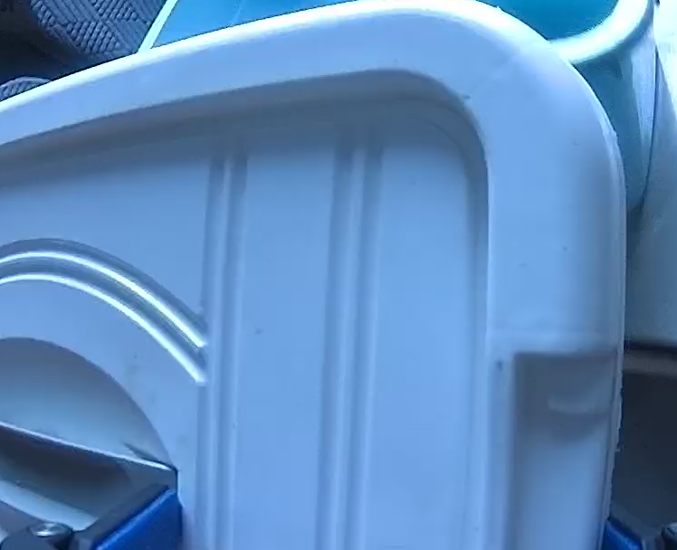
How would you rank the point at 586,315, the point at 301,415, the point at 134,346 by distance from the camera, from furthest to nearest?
the point at 134,346 > the point at 301,415 > the point at 586,315

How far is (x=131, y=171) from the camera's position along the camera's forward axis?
133 millimetres

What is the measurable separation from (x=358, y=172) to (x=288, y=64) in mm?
22

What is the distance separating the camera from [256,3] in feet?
1.363

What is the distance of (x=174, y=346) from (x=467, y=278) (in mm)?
58

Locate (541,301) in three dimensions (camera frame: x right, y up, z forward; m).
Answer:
(0.027, -0.003, 0.086)

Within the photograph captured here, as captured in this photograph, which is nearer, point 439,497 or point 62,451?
point 439,497

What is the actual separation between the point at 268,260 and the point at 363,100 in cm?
3.1

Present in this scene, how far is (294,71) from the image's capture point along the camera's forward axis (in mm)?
109

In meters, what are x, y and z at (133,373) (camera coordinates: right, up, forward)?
(-0.041, -0.019, 0.129)

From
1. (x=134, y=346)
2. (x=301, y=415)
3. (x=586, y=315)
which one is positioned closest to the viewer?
(x=586, y=315)

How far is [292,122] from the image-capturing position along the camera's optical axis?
0.115 m

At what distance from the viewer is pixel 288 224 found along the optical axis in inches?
4.49

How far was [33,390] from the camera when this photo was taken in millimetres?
149

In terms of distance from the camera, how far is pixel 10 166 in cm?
15.7

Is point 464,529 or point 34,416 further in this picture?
point 34,416

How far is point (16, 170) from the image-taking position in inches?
6.13

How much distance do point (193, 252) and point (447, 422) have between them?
5.7 centimetres

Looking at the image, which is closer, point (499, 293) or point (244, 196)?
point (499, 293)

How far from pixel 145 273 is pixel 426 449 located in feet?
0.216

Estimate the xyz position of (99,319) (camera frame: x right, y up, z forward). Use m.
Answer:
(-0.050, -0.009, 0.135)

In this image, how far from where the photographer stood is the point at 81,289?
0.139m

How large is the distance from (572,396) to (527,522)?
0.063 ft
